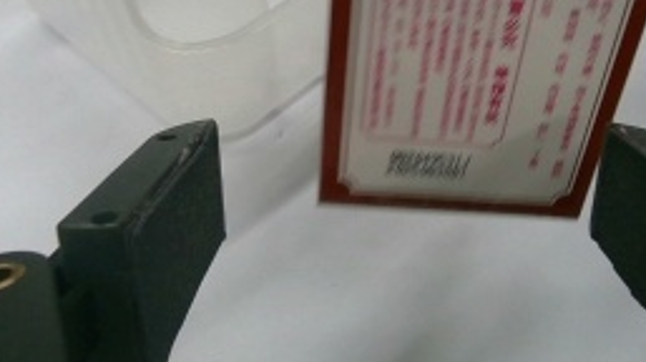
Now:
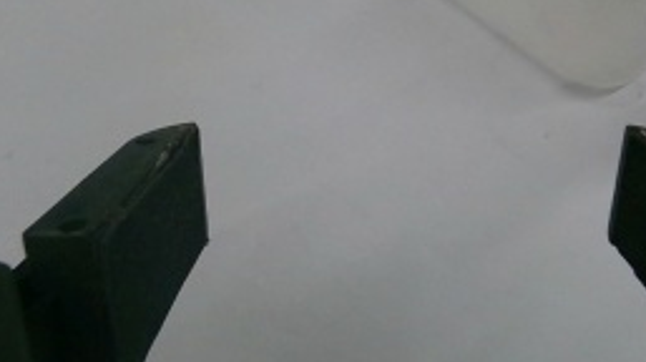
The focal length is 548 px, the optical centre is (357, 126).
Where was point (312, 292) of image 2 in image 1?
out of view
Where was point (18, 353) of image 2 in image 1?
on the gripper
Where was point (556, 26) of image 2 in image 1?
[143, 77]
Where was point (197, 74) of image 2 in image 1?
out of view
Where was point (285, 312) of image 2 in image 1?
out of view
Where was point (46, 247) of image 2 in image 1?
on the gripper
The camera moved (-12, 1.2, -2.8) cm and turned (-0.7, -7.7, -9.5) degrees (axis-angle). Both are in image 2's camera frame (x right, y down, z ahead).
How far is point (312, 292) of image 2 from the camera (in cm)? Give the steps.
In image 1: out of view, so can't triangulate
Depth by eye: about 16.7 cm
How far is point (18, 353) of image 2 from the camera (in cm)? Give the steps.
In image 1: it moves with the camera, so can't triangulate
Depth by eye: about 5.3 cm
